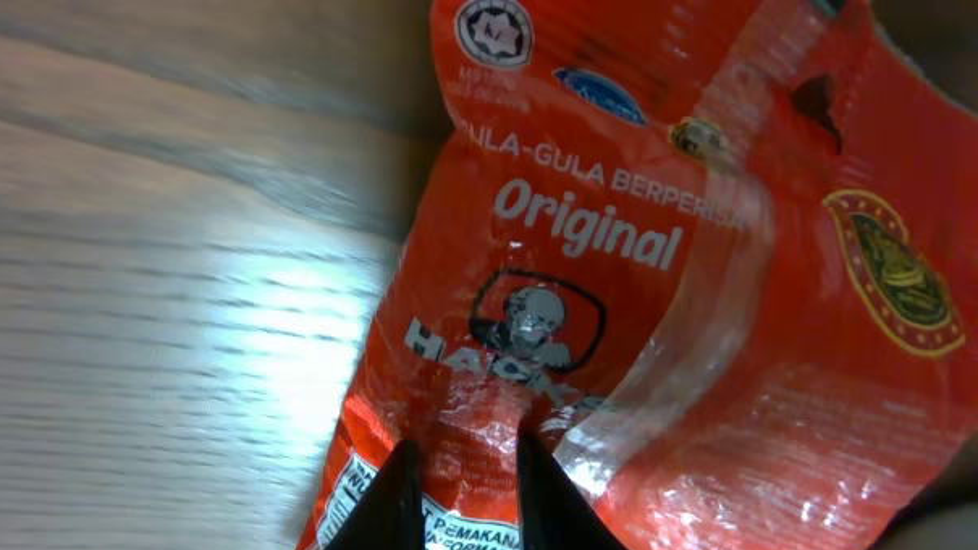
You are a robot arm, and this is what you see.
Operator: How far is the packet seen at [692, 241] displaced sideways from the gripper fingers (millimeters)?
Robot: Right 43 millimetres
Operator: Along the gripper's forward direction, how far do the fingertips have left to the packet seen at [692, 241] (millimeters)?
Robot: 19 millimetres
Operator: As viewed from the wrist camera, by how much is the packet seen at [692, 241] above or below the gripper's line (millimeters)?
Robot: Up 39 millimetres
